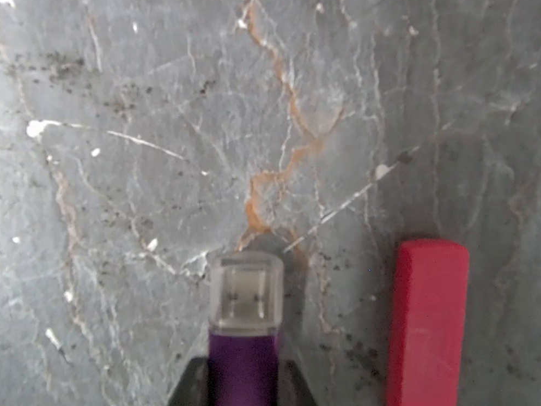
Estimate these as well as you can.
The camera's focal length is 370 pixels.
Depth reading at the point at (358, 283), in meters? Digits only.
0.116
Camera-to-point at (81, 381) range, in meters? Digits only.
0.105
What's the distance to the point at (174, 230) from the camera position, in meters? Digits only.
0.101
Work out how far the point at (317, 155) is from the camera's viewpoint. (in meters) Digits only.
0.104
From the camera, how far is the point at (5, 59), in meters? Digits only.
0.083
